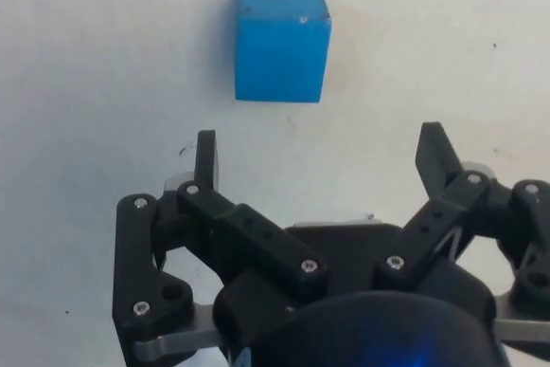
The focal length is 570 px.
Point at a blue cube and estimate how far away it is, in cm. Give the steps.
Location: (283, 23)
Edge pixels: (236, 43), (328, 45)
Size in the image = √((328 - 236)² + (45 - 43)²) = 92 px
Real size ≈ 5.0 cm
Distance = focal length · real size / size in the image = 570 · 5.0 / 92 = 31.0 cm
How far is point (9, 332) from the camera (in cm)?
54.7
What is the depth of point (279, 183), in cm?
43.8
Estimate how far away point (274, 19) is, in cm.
30.7
